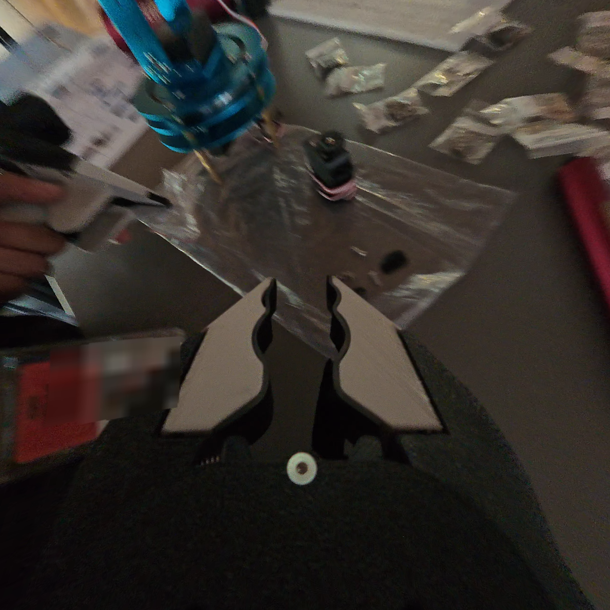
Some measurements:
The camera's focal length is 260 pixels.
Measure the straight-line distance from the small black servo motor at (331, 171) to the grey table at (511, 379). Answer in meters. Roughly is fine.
0.18 meters
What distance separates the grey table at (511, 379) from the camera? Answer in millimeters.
146 millimeters
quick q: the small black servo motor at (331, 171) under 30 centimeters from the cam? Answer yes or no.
yes
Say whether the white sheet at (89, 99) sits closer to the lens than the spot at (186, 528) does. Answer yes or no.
no
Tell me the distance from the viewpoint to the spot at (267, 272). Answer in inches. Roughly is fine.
8 inches
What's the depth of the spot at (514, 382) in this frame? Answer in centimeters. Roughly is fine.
15 centimeters
